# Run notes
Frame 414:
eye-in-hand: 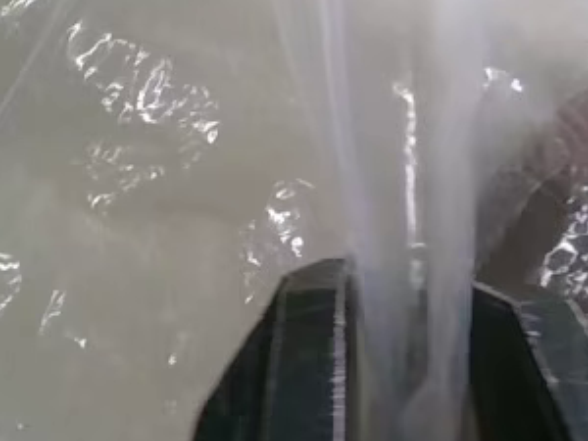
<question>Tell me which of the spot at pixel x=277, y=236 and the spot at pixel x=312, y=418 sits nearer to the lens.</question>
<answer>the spot at pixel x=312, y=418</answer>
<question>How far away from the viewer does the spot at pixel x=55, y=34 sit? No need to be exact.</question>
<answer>15 cm</answer>
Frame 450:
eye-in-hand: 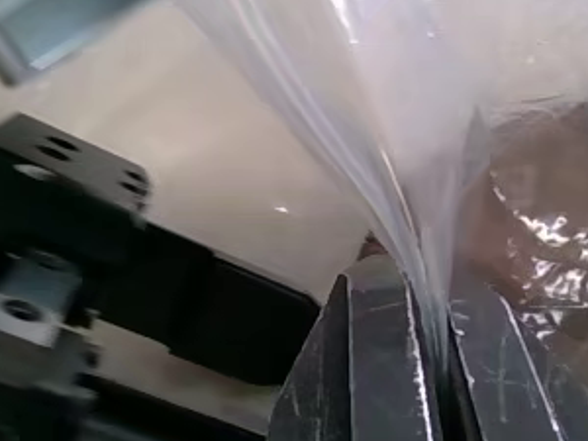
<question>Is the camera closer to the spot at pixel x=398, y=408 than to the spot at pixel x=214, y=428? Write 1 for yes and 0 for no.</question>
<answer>1</answer>
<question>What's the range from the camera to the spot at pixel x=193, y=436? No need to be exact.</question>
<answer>12 cm</answer>
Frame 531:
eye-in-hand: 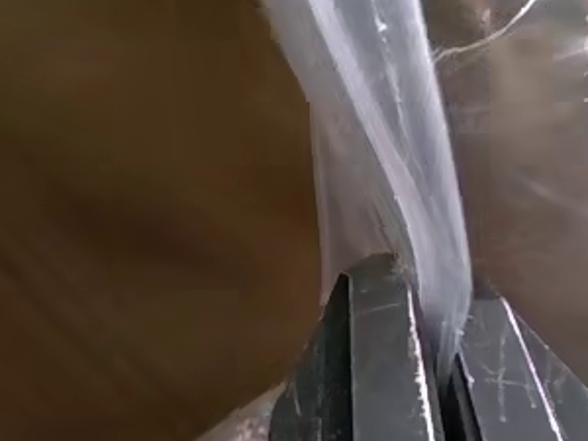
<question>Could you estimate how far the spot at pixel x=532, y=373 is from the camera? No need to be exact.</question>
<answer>7 cm</answer>
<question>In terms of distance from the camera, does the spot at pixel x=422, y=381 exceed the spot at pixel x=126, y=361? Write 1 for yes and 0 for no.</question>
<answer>0</answer>
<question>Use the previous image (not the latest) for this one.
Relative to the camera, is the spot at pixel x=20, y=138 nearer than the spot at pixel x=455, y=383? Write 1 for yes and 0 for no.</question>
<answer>0</answer>
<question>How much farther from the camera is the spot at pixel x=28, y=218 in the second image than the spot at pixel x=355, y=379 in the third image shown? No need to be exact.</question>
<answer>5 cm</answer>
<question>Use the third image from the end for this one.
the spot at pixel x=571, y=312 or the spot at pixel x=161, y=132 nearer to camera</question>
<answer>the spot at pixel x=571, y=312</answer>
